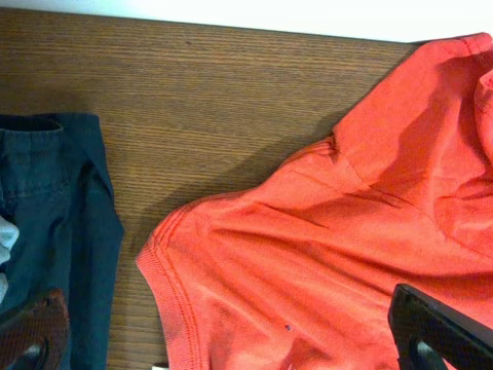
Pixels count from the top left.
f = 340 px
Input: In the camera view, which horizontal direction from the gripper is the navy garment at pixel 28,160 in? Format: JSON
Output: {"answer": "left"}
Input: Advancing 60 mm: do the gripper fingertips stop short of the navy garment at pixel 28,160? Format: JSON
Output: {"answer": true}
